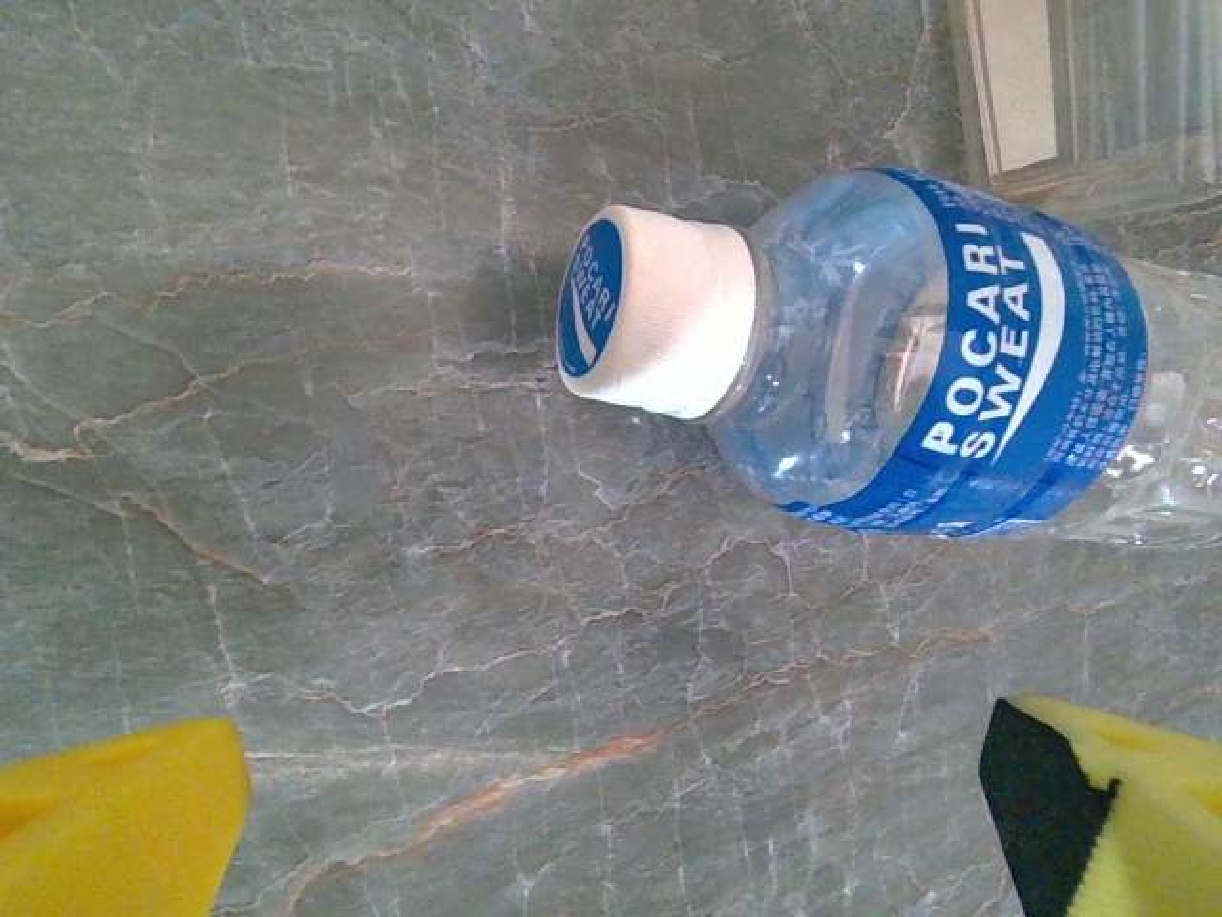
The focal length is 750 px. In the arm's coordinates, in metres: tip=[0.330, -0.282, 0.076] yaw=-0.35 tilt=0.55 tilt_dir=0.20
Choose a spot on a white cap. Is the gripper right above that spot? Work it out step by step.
White cap: pixel (682, 314)
Where the gripper would land: (470, 590)
Gap right in the picture ≈ 0.020 m
Gap up in the picture ≈ 0.052 m
Picture right, in the arm's axes = (cos(yaw), sin(yaw)) = (cos(-0.35), sin(-0.35)) = (0.939, -0.343)
Picture up, in the arm's axes = (-sin(yaw), cos(yaw)) = (0.343, 0.939)
Move = gap right · picture right + gap up · picture up = 0.020 · (0.939, -0.343) + 0.052 · (0.343, 0.939) = (0.037, 0.042) m
Target = tip + move = (0.330, -0.282) + (0.037, 0.042) = (0.367, -0.240) m
Length of the move = √(0.037² + 0.042²) = 0.056 m
Lined up (within 0.02 m)? 0.056 ≥ 0.02, so no
